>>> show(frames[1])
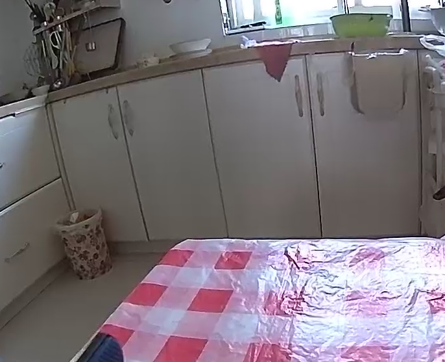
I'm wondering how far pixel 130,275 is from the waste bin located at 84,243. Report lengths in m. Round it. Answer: 0.2
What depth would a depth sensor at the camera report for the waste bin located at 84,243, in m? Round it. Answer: 1.6
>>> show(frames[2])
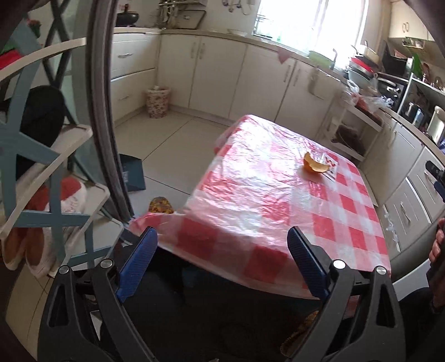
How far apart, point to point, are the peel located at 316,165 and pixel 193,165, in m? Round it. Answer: 0.7
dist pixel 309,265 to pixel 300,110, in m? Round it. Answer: 1.3
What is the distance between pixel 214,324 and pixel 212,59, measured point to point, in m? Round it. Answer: 1.6
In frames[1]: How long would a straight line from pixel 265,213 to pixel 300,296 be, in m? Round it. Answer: 1.0
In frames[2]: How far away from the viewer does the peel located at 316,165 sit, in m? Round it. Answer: 0.4
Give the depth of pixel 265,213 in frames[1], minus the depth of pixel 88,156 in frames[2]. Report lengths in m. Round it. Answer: 1.1
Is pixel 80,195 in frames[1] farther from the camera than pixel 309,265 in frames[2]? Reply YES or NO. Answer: YES
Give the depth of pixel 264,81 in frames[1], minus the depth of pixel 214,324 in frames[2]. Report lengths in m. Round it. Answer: 0.9
